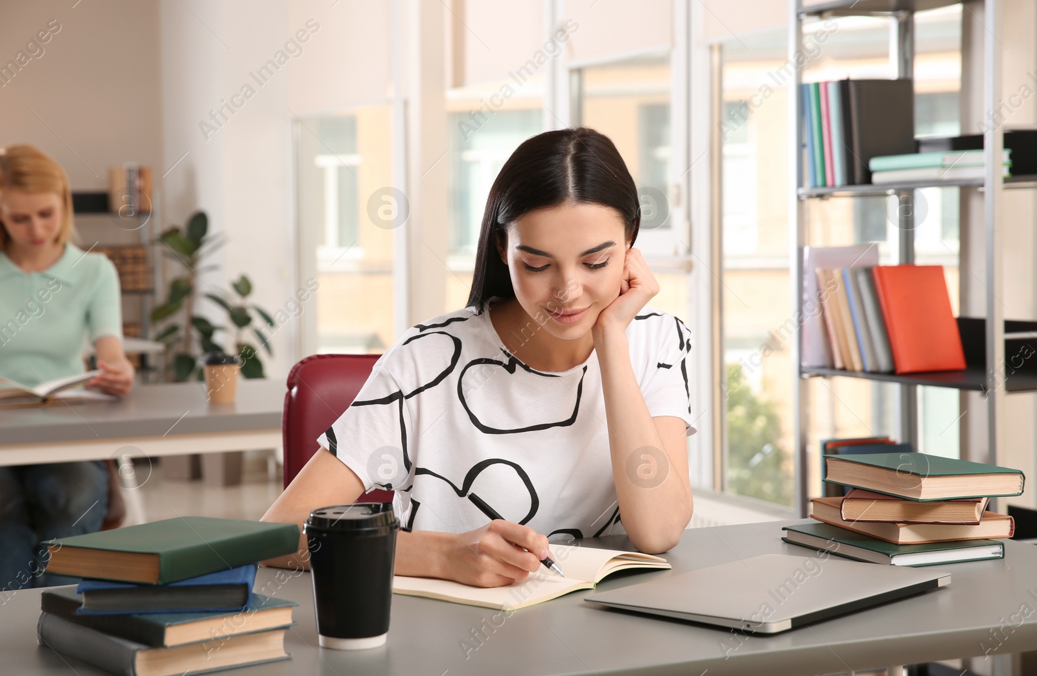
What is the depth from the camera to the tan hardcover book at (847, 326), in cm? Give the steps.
Edge pixels: (832, 269), (855, 371)
Physical size parallel to the image plane ≈ 26.1 cm
Size in the image = √((855 - 832)² + (371 - 269)²) = 105 px
Focal length ≈ 1010 px
Depth = focal length · physical size / size in the image = 1010 · 26.1 / 105 = 251.1 cm
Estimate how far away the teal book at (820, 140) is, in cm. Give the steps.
Edge pixels: (818, 82), (825, 186)
Physical size parallel to the image plane ≈ 26.8 cm
Size in the image = √((825 - 818)² + (186 - 82)²) = 104 px
Depth = focal length · physical size / size in the image = 1010 · 26.8 / 104 = 260.3 cm
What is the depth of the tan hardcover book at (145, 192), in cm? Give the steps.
Edge pixels: (145, 166), (145, 213)
Physical size parallel to the image plane ≈ 31.6 cm
Size in the image = 213 - 166 = 47 px
Depth = focal length · physical size / size in the image = 1010 · 31.6 / 47 = 679.1 cm
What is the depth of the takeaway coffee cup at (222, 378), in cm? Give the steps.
Edge pixels: (221, 352), (221, 404)
Physical size parallel to the image plane ≈ 13.8 cm
Size in the image = 404 - 352 = 52 px
Depth = focal length · physical size / size in the image = 1010 · 13.8 / 52 = 268.0 cm
